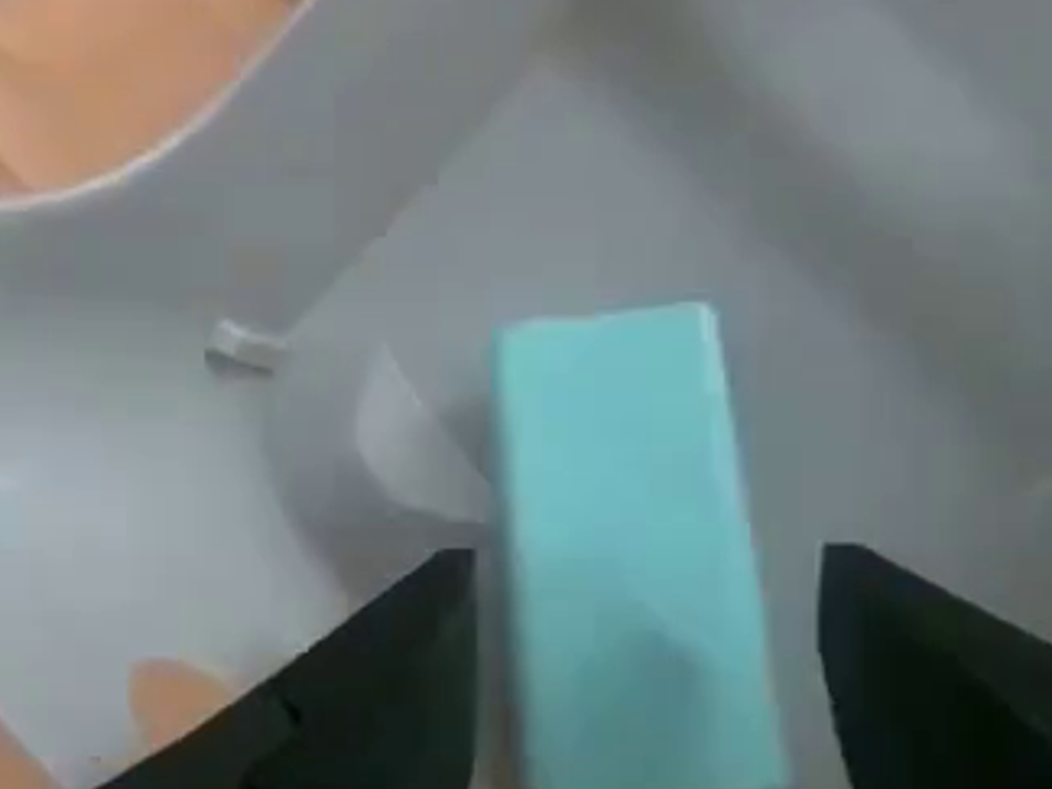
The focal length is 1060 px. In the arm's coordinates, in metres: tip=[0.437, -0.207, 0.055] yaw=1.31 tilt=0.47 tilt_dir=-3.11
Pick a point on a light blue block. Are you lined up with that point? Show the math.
Light blue block: pixel (647, 709)
Spot straight below the gripper: (675, 572)
Gap right in the picture ≈ -0.004 m
Gap up in the picture ≈ -0.018 m
Picture right, in the arm's axes = (cos(yaw), sin(yaw)) = (cos(1.31), sin(1.31)) = (0.258, 0.966)
Picture up, in the arm's axes = (-sin(yaw), cos(yaw)) = (-0.966, 0.258)
Move = gap right · picture right + gap up · picture up = -0.004 · (0.258, 0.966) + (-0.018) · (-0.966, 0.258) = (0.016, -0.009) m
Target = tip + move = (0.437, -0.207) + (0.016, -0.009) = (0.453, -0.216) m
Distance to move = √(0.016² + (-0.009)²) = 0.018 m
Lined up (within 0.02 m)? 0.018 < 0.02, so yes
